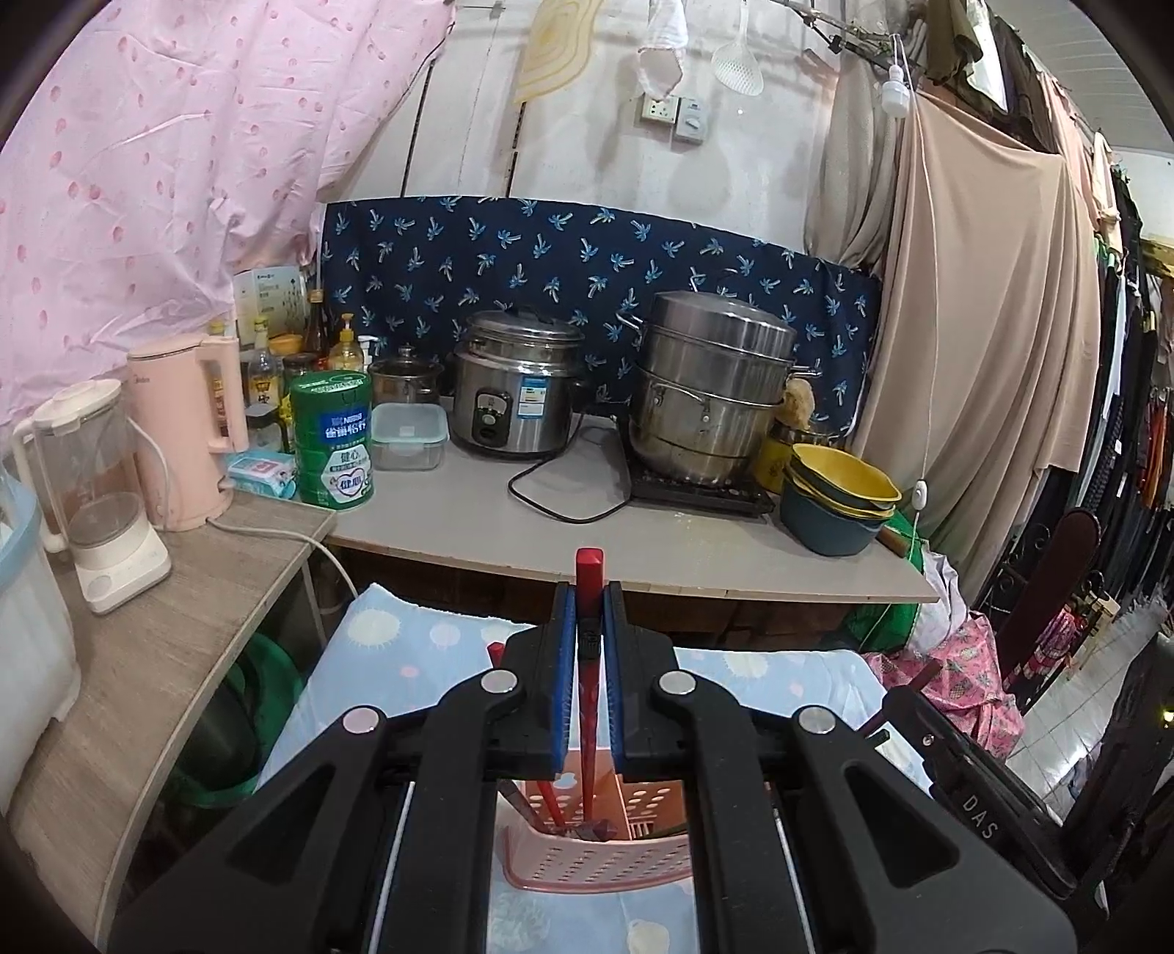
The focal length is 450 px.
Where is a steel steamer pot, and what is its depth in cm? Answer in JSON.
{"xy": [715, 365], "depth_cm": 69.2}
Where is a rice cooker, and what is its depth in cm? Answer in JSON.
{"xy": [519, 369], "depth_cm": 77.2}
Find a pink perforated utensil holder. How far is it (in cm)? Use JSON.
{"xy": [540, 862], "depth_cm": 20.0}
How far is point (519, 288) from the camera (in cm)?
97.5
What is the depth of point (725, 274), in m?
0.96
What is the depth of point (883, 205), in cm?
81.1
